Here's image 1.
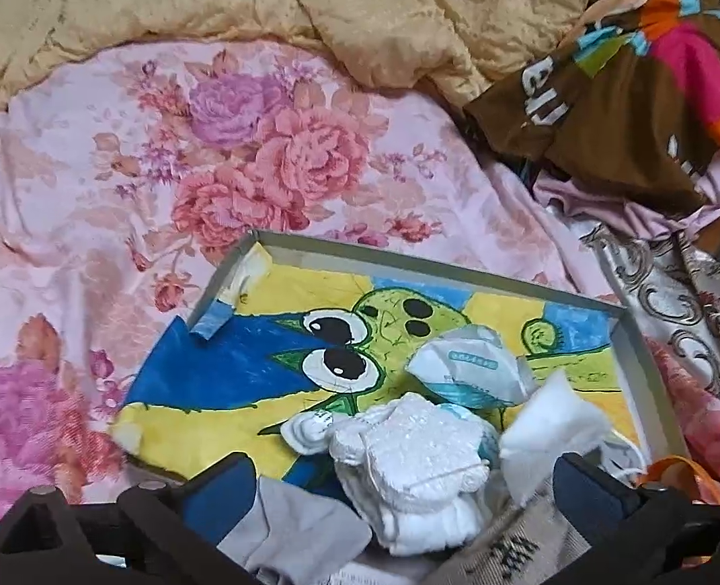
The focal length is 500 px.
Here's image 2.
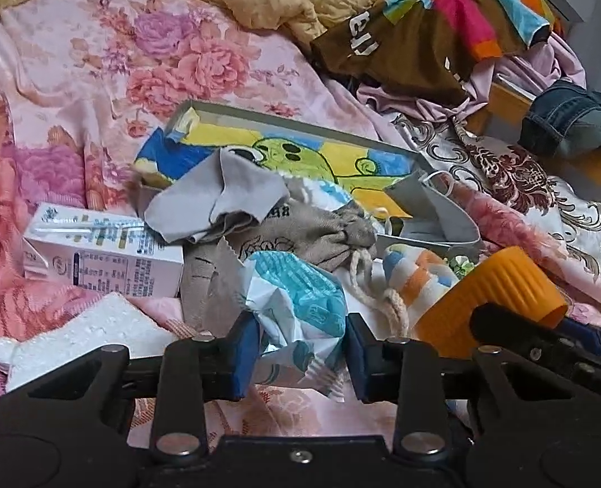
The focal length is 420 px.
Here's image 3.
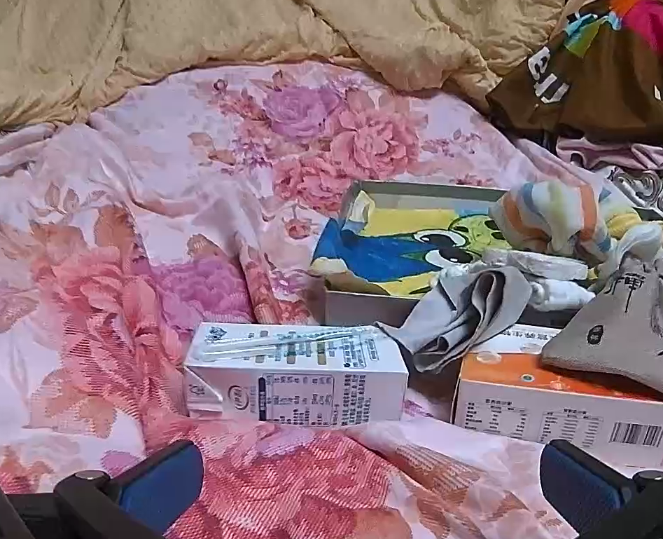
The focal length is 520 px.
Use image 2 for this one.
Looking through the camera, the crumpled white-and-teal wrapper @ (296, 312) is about 14 cm away.
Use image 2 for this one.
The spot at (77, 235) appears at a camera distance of 26 cm.
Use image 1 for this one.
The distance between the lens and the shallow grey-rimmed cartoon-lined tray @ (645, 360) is 39 cm.
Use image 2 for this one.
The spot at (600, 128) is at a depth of 52 cm.
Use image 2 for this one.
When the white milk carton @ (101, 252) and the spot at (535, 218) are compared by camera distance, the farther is the spot at (535, 218).
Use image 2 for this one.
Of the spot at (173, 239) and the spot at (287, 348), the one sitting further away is the spot at (173, 239).
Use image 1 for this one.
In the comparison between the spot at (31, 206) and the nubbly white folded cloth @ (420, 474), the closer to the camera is the nubbly white folded cloth @ (420, 474).
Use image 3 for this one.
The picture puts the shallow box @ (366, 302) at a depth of 36 cm.
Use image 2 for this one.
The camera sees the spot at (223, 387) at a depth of 10 cm.
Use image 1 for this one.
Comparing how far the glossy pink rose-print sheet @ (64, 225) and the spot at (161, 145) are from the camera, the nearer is the glossy pink rose-print sheet @ (64, 225).
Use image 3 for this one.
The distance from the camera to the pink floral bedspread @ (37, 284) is 25 cm.
